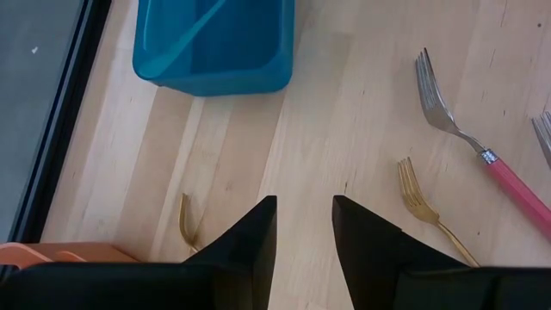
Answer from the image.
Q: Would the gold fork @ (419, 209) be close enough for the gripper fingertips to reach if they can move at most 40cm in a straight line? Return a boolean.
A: true
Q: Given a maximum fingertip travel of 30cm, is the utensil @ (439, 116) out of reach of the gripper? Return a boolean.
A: false
